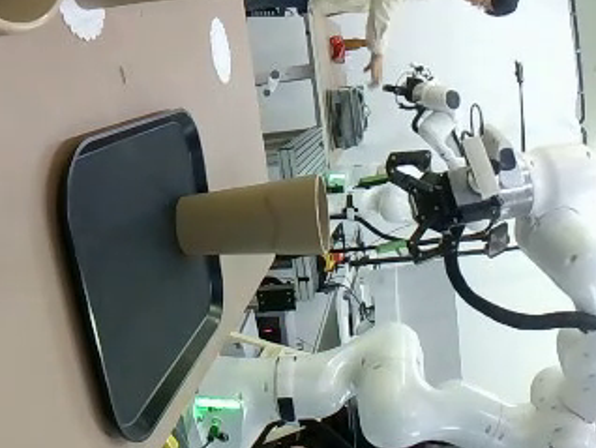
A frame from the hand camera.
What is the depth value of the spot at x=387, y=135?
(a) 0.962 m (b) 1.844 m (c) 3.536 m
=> (c)
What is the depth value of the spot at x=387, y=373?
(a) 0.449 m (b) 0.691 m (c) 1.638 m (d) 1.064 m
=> (d)
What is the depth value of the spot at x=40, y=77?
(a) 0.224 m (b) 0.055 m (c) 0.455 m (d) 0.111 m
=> (c)
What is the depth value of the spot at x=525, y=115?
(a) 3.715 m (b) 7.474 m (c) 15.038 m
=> (a)
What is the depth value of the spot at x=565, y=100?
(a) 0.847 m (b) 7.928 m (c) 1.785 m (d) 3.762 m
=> (d)
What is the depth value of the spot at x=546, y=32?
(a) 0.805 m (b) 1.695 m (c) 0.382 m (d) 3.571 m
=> (d)
